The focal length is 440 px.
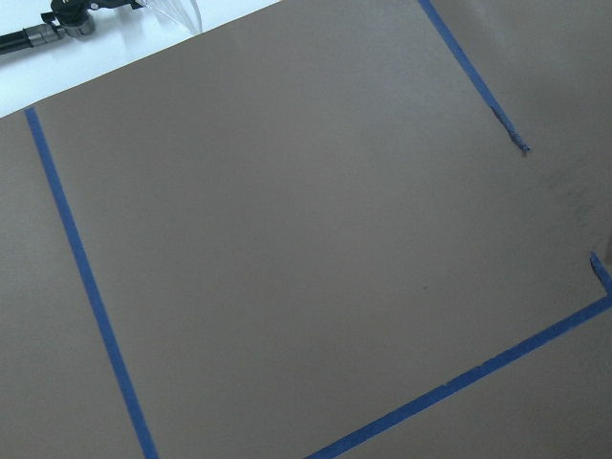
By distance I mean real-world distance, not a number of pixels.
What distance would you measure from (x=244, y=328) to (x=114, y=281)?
0.395ft

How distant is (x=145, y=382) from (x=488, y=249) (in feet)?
1.02

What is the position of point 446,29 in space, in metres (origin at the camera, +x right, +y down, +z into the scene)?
(0.140, -0.204, 0.446)

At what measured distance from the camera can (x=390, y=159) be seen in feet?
1.35

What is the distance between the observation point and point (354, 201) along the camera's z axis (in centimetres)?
40.2

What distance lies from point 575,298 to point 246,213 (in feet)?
0.96

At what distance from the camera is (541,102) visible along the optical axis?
16.74 inches

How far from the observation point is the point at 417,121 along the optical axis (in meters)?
0.42

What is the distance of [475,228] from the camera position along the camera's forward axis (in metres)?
0.40

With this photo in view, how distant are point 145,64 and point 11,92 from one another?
0.686ft

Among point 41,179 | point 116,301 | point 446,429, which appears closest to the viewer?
point 446,429

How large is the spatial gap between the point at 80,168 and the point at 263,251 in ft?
0.61

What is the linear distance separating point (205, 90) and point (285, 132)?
90 millimetres

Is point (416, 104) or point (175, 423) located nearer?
point (175, 423)

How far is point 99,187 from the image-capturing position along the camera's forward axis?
1.330 ft

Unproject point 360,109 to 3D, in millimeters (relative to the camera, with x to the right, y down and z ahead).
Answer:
(51, -117, 424)

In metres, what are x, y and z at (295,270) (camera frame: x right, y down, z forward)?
(-0.010, 0.033, 0.386)

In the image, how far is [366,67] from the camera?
17.13 inches

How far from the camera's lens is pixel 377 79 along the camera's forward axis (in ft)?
1.42

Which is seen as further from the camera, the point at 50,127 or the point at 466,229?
the point at 50,127

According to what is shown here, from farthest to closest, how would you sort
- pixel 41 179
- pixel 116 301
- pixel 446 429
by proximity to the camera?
pixel 41 179
pixel 116 301
pixel 446 429

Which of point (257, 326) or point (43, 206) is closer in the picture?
point (257, 326)

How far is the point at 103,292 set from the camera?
383mm
